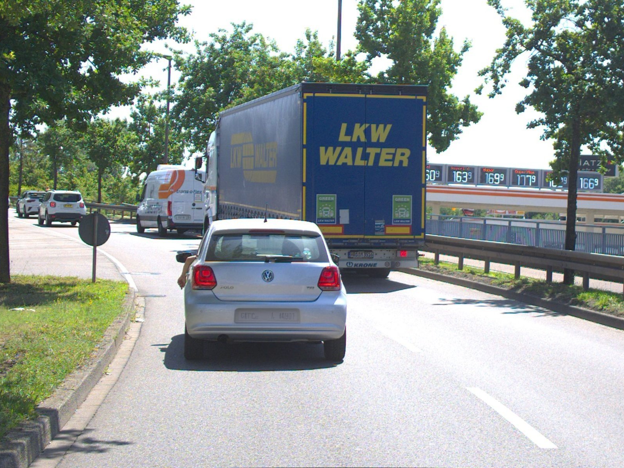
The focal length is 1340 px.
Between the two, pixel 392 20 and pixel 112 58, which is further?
pixel 392 20

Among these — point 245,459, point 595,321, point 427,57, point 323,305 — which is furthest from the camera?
point 427,57

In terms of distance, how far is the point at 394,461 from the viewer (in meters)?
8.31

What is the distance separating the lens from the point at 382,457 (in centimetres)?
850

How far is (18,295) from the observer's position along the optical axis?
21.7 meters

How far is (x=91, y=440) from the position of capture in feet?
29.5

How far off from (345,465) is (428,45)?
1072 inches

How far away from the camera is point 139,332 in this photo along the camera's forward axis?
1657cm

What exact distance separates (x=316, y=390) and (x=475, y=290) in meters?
13.7

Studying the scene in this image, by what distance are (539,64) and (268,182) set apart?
30.9 ft

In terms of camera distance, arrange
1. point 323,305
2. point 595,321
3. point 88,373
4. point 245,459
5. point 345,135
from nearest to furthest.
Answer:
point 245,459, point 88,373, point 323,305, point 595,321, point 345,135

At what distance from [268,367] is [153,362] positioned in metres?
1.20

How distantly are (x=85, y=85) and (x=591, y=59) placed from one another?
364 inches

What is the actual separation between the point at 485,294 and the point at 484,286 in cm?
172

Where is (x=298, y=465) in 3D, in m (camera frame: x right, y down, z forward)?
(-0.08, 1.41, 8.17)

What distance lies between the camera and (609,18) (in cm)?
2366

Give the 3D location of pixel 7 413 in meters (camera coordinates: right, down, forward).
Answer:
(-2.02, 1.18, 8.87)

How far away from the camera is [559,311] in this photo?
67.5ft

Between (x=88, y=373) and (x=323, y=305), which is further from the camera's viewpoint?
(x=323, y=305)

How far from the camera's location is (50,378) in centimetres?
1054

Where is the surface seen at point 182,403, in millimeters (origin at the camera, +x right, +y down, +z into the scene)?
(-1046, 1356, 10818)

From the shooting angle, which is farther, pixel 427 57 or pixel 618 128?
pixel 427 57

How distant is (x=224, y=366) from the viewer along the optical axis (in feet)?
43.3
